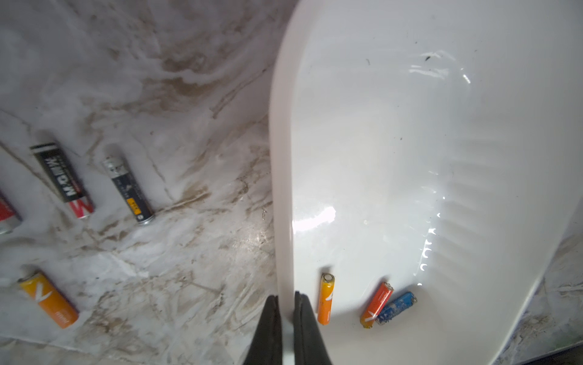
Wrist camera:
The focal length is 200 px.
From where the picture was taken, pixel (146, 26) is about 0.105 m away.
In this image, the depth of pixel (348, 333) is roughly 0.191 m.
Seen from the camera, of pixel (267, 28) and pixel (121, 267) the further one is pixel (121, 267).
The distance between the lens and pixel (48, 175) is 0.113 m.
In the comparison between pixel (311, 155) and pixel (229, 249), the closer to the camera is pixel (311, 155).
